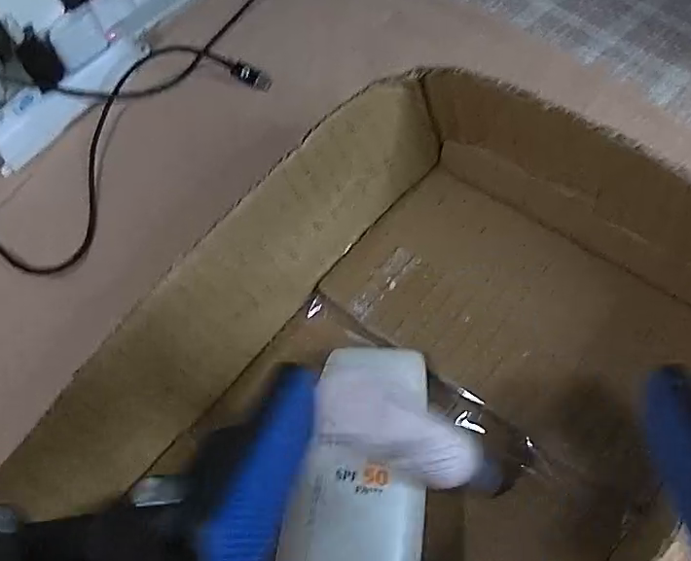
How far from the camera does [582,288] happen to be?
21.8 cm

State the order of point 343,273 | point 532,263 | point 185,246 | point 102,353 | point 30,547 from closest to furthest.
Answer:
point 30,547, point 102,353, point 532,263, point 343,273, point 185,246

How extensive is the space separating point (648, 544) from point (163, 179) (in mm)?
295

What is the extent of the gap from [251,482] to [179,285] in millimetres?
125

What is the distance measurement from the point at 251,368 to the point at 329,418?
5.6 centimetres

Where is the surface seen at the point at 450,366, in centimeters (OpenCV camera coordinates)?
(3.8, 3.2, 21.9)

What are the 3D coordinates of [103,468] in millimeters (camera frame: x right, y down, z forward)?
(-97, 74, 215)

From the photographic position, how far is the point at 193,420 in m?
0.238

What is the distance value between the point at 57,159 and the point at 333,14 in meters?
0.211

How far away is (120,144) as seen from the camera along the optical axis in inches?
14.07

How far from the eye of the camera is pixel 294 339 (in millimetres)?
246

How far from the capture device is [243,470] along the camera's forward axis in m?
0.091

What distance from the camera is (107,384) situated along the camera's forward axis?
20.1 cm

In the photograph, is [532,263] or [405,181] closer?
[532,263]

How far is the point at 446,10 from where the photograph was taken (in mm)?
337

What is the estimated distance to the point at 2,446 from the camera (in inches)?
10.68

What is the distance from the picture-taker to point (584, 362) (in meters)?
0.204

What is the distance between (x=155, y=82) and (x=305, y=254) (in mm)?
217

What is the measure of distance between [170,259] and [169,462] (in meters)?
0.106

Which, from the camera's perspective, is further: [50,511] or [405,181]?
[405,181]

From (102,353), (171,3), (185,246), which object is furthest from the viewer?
(171,3)

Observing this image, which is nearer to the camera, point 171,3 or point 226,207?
point 226,207

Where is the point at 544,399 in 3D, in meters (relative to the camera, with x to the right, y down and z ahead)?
(0.069, 0.043, 0.202)
